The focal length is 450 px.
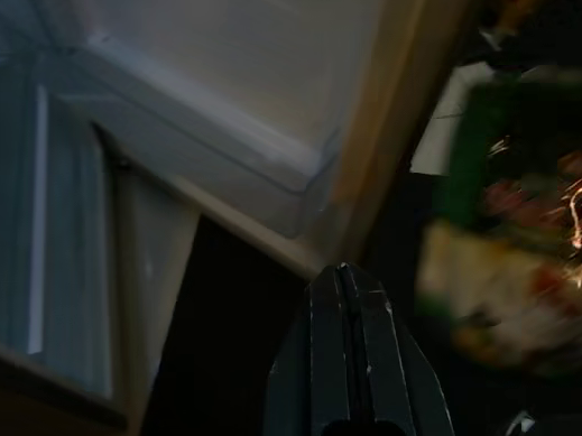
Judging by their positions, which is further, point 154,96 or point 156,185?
point 156,185

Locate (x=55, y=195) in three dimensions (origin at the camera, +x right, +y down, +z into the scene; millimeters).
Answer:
(-310, -30, 591)

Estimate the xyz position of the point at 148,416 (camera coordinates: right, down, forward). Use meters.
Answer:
(-0.221, 0.308, 0.684)

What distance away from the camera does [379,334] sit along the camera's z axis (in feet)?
0.256

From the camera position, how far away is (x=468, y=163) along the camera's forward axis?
1.042 ft

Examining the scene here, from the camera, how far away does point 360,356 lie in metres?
0.074

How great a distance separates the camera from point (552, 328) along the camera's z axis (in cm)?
31.8

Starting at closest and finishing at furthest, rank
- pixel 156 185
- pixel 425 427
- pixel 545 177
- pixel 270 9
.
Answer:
pixel 425 427 < pixel 545 177 < pixel 270 9 < pixel 156 185

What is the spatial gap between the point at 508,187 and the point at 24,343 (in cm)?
46.7

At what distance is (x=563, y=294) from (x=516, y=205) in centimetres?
7.1

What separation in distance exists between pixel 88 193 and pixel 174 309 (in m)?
0.244

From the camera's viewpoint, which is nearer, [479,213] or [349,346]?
[349,346]

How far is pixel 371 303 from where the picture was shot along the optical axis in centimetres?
8.7

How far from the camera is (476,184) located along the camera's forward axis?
1.047ft

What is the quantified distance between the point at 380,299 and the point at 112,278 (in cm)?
73.6

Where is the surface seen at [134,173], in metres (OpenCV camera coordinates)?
(-0.310, -0.089, 0.889)

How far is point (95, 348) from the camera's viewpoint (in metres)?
0.647

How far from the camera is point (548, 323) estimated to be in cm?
31.7

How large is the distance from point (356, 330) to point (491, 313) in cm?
30.2

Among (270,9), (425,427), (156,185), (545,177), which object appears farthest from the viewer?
(156,185)

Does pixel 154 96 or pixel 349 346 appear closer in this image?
pixel 349 346

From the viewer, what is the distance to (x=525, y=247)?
1.004ft

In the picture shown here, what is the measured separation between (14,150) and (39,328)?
0.236 meters
